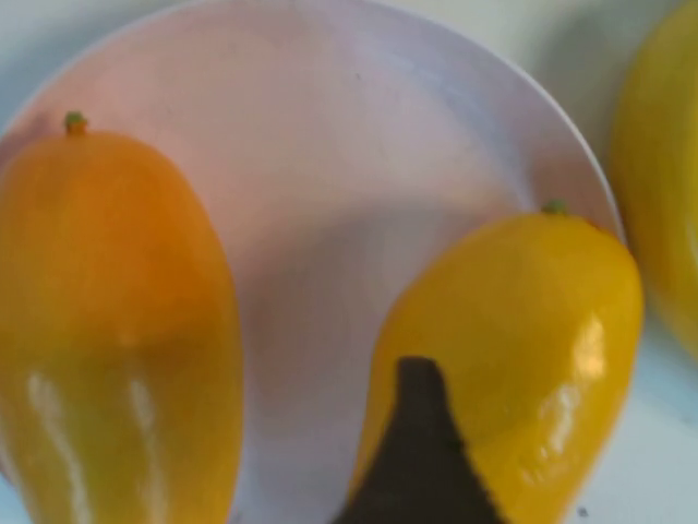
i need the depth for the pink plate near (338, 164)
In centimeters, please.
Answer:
18.9
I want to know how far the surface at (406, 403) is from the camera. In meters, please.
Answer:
0.094
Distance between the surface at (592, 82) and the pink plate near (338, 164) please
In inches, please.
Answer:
3.0
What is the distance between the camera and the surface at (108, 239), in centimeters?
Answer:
14.0
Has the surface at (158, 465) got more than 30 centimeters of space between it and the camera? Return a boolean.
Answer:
False
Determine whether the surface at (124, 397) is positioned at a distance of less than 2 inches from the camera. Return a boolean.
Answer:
False
